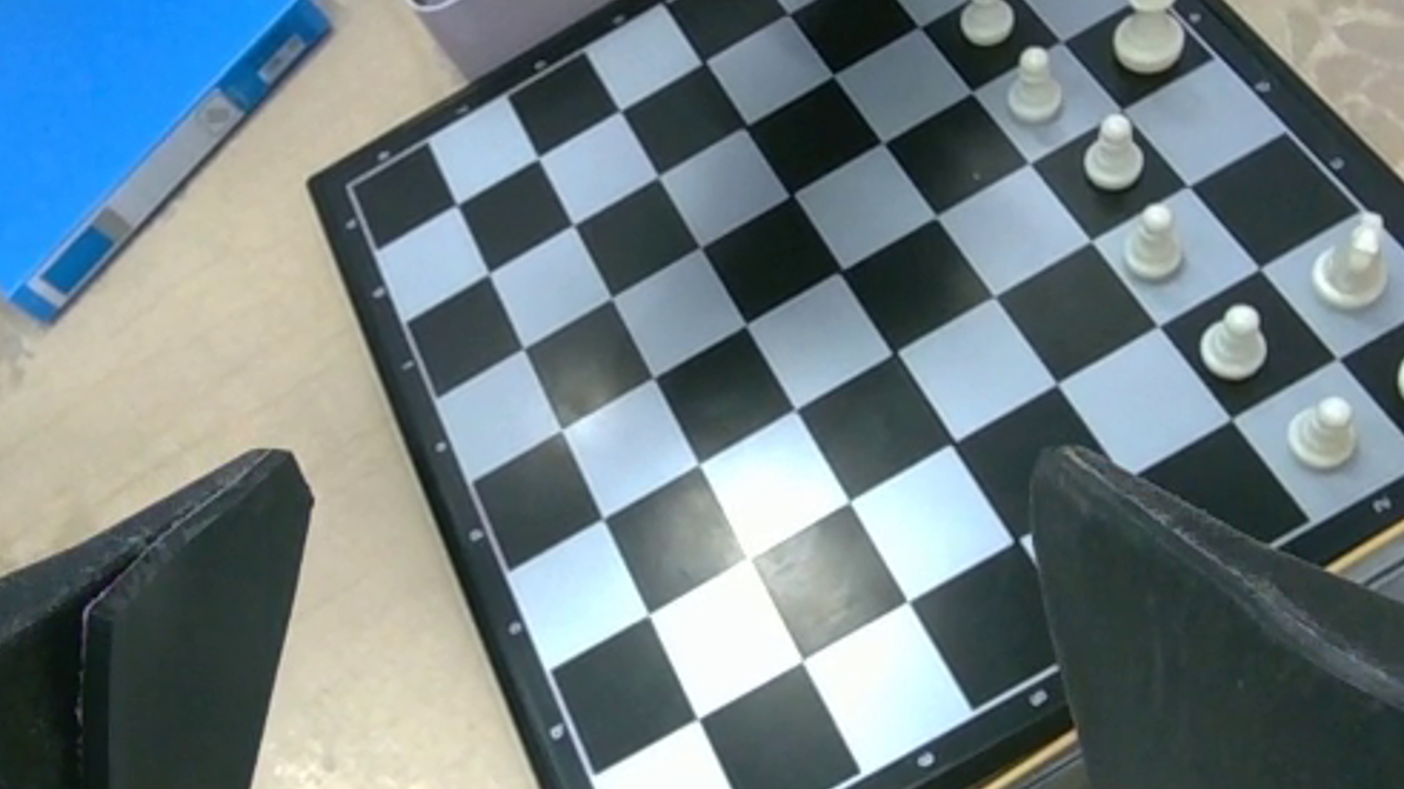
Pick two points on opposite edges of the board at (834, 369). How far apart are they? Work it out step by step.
Actual size ≈ 28.1 cm
Edges: (461, 581), (1317, 96)
Size in pixels = √((1317 - 461)² + (581 - 96)²) = 984 px
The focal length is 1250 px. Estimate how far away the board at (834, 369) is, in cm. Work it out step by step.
Distance = focal length × actual size / size in pixels = 1250 × 28.1 / 984 = 35.7 cm
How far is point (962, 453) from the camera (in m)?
0.336
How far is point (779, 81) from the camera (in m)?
0.403
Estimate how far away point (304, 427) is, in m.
0.417
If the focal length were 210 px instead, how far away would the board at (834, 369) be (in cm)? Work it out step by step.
Distance = focal length × actual size / size in pixels = 210 × 28.1 / 984 = 6.0 cm
